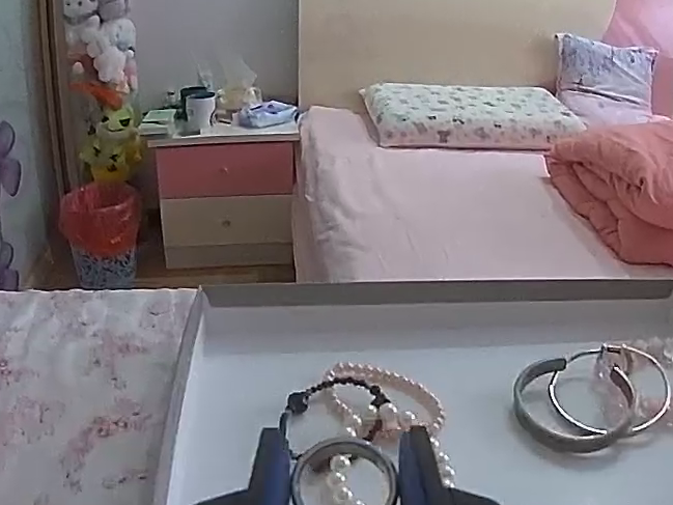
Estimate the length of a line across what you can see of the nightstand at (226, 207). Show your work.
Real size ~ 45.7 cm
Endpoints: (223, 123), (229, 264)
Size in pixels = sqrt((229 - 223)**2 + (264 - 123)**2) = 141 px
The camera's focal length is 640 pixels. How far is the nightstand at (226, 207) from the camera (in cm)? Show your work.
Distance from the camera = focal length * real size / size in pixels = 640 * 45.7 / 141 = 207.4 cm
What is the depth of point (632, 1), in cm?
205.6
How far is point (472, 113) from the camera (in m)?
1.819
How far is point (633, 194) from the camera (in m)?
1.176
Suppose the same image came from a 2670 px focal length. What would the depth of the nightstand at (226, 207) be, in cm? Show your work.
Distance from the camera = focal length * real size / size in pixels = 2670 * 45.7 / 141 = 865.4 cm
